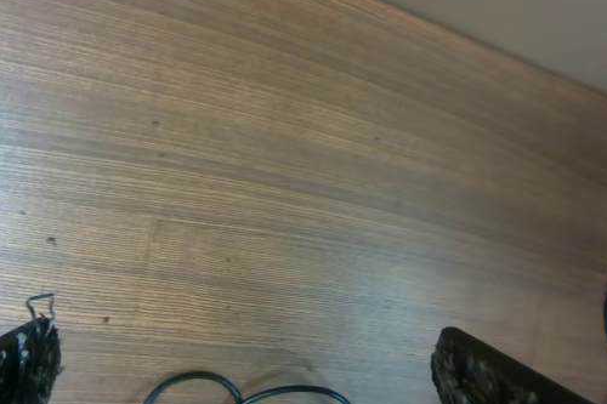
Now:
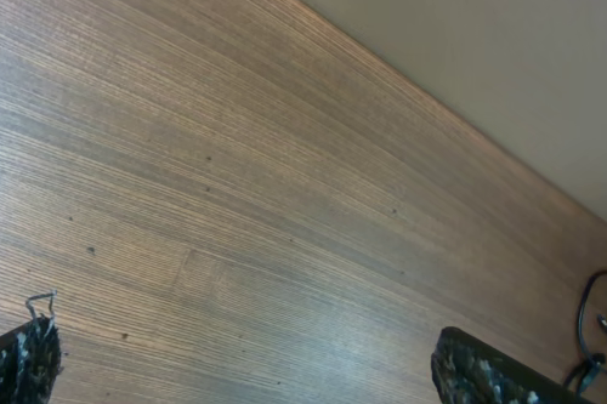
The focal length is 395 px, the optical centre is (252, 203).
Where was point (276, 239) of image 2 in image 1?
[247, 193]
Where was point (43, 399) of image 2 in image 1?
on the gripper
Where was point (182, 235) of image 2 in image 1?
[144, 208]
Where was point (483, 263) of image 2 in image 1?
[491, 176]
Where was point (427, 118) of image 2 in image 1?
[395, 31]
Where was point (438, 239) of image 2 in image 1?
[433, 159]
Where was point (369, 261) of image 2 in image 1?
[357, 197]
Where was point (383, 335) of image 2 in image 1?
[388, 271]
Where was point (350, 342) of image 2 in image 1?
[352, 285]
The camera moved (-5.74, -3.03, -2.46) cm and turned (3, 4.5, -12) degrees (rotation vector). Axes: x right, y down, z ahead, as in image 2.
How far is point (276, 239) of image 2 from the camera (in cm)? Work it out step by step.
Match in image 1: (247, 193)
Lens distortion: small
With the camera's turn undone = (247, 193) rotated by (-3, -4.5, 12) degrees = (216, 209)
Shift in x = 216 - 276 = -60 px
Pixels from centre = 216 - 252 = -36 px
Depth = (focal length * move right - pixels from centre * move ahead) / shift = (395 * (-5.74) - (-36) * (-2.46)) / (-60) = (-2267.3 - 88.56) / (-60) = -2355.86 / (-60) = 39.3 cm
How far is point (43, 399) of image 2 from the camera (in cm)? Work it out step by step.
Match in image 1: it moves with the camera, so can't triangulate
Estimated depth ≈ 8.8 cm
